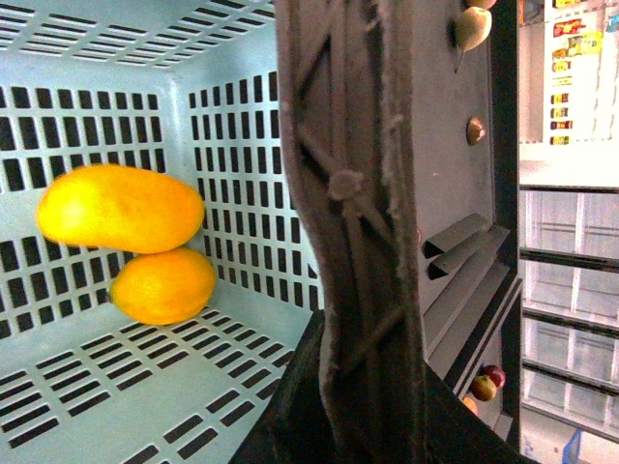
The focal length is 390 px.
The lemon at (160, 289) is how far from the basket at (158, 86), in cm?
roughly 16.5cm
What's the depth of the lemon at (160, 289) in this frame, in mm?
roughly 297mm
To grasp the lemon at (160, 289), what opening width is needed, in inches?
roughly 2.2in
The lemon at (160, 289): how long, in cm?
roughly 8.1cm
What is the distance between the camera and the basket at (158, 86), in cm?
roughly 31.5cm
